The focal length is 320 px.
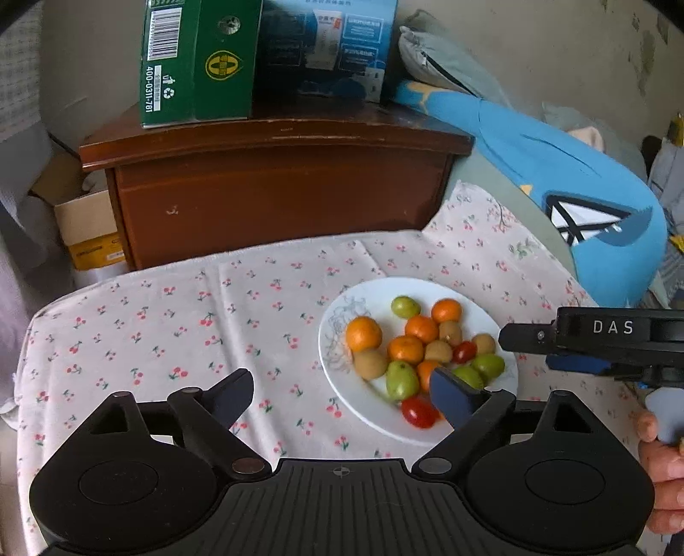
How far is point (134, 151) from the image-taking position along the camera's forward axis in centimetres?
23.5

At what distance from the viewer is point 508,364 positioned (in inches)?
11.34

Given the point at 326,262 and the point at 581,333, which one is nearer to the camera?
the point at 581,333

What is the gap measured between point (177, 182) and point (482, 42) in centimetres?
87.5

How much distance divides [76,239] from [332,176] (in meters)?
0.403

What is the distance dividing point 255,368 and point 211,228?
0.180 meters

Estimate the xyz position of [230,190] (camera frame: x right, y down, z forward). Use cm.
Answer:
(-12.3, -11.5, 32.3)

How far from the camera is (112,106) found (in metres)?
0.456

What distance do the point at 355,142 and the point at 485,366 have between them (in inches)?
10.62

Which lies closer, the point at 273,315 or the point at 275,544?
the point at 275,544

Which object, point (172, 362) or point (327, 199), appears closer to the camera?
point (172, 362)

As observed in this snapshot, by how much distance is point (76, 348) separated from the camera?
235 millimetres

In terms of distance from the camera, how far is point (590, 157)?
24.4 cm

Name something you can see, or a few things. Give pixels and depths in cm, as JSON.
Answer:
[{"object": "white plate", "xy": [376, 300], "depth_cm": 34.0}, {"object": "cherry-print cloth", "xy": [180, 325], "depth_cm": 28.4}, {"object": "red cherry tomato", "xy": [420, 412], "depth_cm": 22.5}]

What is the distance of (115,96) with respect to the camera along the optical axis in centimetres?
44.4

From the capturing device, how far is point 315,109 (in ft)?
1.141

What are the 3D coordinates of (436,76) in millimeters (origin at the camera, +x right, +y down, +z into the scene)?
(151, -353, 410)

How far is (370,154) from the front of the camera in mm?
359
